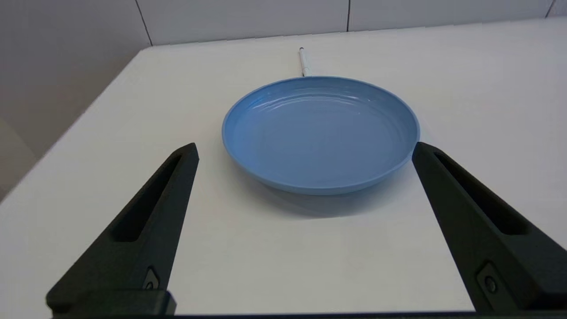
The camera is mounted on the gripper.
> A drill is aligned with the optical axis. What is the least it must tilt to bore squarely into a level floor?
49°.
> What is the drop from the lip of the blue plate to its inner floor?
0.9 in.
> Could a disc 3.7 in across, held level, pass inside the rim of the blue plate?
Yes.
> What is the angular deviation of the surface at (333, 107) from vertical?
85°.
